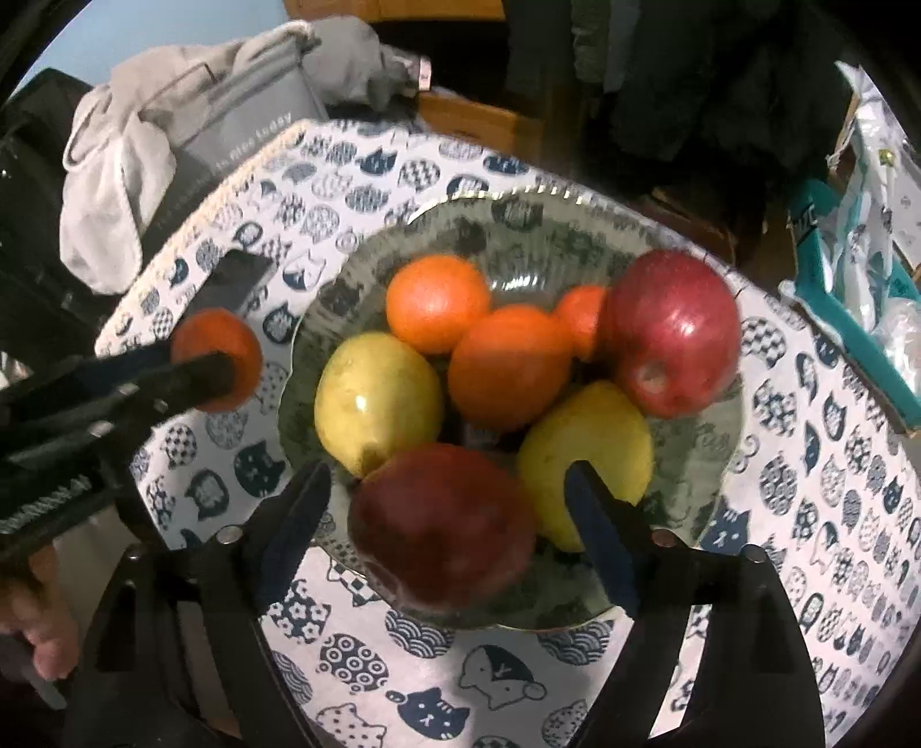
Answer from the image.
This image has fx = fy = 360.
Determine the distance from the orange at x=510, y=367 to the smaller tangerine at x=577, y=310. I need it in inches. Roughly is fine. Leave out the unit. 2
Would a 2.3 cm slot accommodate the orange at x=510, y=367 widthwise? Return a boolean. False
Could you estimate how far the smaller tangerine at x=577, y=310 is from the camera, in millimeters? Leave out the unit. 173
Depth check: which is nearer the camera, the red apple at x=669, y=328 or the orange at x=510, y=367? red apple
